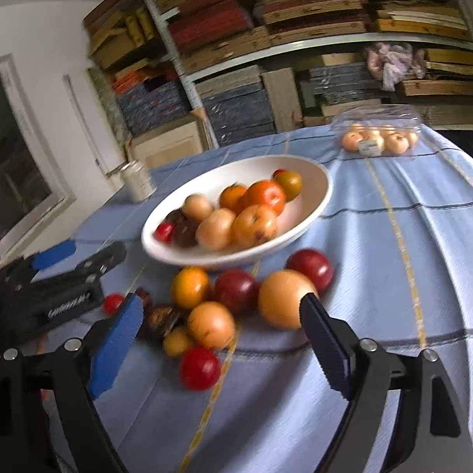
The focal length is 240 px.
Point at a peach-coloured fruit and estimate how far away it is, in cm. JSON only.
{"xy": [211, 325], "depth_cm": 16.5}
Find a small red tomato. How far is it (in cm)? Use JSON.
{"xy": [199, 368], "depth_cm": 14.7}
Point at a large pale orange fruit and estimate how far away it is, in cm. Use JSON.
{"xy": [284, 297], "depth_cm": 15.6}
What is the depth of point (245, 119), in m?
1.304
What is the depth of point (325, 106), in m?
1.067
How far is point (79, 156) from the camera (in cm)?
131.2
